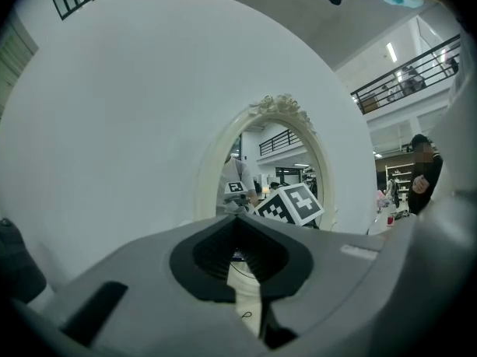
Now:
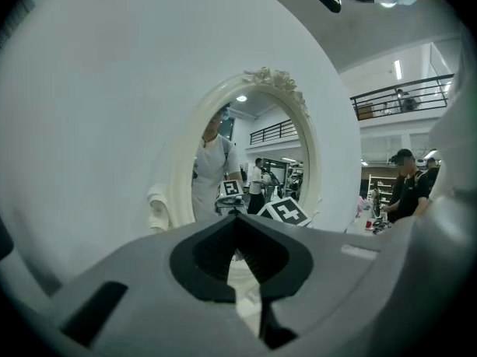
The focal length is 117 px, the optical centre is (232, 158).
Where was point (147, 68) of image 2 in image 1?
[163, 113]
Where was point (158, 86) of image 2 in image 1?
[176, 130]
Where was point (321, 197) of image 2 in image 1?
[337, 207]
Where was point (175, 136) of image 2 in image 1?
[198, 175]
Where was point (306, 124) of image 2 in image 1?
[313, 140]
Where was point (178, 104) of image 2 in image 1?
[197, 145]
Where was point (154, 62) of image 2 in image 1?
[168, 107]
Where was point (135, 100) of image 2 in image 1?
[157, 145]
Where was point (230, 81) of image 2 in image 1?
[239, 116]
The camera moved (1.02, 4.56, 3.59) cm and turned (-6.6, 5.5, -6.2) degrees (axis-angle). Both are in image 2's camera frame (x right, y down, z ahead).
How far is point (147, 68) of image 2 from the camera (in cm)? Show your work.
Match in image 1: (163, 113)
Lens distortion: too large to triangulate
Estimated depth ≈ 19.7 cm
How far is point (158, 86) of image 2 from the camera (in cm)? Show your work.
Match in image 1: (176, 130)
Lens distortion: too large to triangulate
Estimated depth ≈ 21.4 cm
